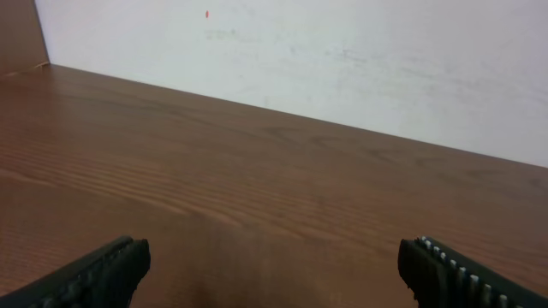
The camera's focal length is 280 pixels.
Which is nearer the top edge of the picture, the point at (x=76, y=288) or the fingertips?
The fingertips
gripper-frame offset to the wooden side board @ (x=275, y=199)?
Left by 0.001 metres, down by 0.153 metres and forward by 0.249 metres
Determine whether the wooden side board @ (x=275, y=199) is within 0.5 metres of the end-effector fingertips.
Yes
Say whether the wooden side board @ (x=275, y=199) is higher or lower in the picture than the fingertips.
Higher
